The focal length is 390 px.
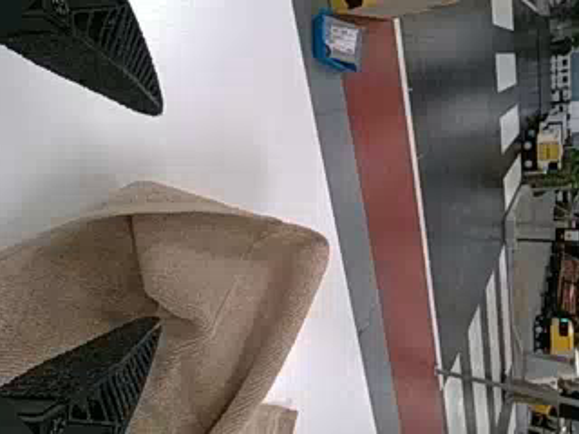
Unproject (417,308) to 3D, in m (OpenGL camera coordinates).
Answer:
(0.988, -0.706, -2.962)

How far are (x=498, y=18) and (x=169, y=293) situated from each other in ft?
23.124

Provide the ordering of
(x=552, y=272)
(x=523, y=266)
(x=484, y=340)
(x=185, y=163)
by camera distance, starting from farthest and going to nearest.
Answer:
1. (x=552, y=272)
2. (x=523, y=266)
3. (x=484, y=340)
4. (x=185, y=163)

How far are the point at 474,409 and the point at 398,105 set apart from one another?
380.4cm

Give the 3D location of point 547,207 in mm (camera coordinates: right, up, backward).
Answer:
(5936, 230, -8548)

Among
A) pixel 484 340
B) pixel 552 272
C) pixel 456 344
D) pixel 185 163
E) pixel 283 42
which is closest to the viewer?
pixel 185 163

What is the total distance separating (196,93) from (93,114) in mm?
96

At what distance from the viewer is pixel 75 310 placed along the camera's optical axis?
0.269 metres

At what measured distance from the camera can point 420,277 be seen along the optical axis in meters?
3.038

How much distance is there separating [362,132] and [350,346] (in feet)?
6.158

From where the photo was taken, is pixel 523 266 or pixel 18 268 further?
pixel 523 266

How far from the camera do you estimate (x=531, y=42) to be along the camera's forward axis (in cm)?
880.0

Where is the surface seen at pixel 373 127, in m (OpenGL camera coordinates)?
(0.520, 0.552, -2.377)

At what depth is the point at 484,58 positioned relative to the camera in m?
4.882

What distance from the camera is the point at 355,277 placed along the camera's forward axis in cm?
219.1

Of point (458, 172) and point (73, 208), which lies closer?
point (73, 208)

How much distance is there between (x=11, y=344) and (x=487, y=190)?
5529 mm

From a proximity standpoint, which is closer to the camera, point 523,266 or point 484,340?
point 484,340

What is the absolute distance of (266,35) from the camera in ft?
1.391

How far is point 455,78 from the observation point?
12.572ft

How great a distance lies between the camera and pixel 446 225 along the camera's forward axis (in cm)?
356.7

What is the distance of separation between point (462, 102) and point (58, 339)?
4.466 m

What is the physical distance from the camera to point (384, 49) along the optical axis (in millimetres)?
2508
